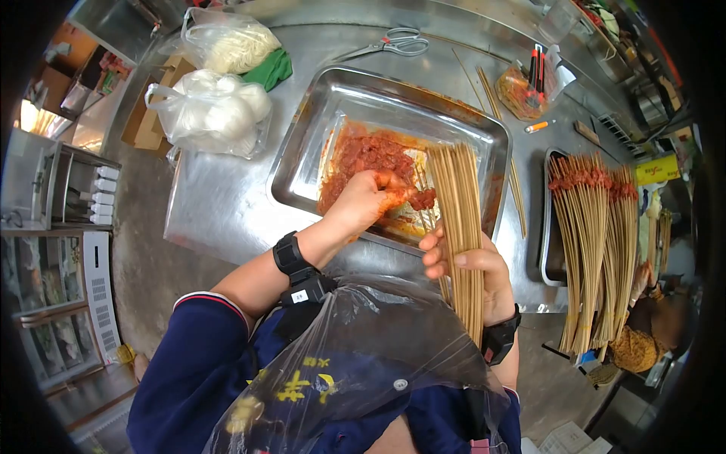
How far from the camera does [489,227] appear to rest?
35.4cm

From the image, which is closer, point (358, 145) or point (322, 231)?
point (322, 231)

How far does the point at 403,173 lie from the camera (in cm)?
37.5

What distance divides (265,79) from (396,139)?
0.308 metres

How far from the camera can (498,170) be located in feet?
1.193

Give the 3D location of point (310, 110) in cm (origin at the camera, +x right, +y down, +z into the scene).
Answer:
(-8.1, -20.5, 37.9)

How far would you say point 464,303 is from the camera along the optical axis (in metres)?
0.241

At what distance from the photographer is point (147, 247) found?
1183mm

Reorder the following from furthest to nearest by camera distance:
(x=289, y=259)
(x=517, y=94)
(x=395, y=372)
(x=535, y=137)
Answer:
(x=535, y=137) → (x=517, y=94) → (x=289, y=259) → (x=395, y=372)

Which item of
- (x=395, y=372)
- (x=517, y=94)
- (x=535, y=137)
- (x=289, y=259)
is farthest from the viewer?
(x=535, y=137)

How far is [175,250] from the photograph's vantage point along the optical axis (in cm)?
108.7

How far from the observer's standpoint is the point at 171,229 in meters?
0.419

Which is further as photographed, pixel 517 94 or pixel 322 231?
pixel 517 94

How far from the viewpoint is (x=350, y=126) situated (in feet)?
1.304

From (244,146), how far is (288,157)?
84 mm

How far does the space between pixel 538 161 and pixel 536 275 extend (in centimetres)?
25.2

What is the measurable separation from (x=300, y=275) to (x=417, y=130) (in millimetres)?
318

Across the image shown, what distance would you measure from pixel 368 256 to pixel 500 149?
1.056ft

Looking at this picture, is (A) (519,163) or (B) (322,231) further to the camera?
(A) (519,163)

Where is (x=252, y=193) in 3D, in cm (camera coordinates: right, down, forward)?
(-19.6, -6.0, 41.2)

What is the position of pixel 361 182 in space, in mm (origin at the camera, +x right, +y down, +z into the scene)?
(7, -50, 275)

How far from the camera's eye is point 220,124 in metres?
0.290

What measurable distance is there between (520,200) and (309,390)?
47.9 centimetres
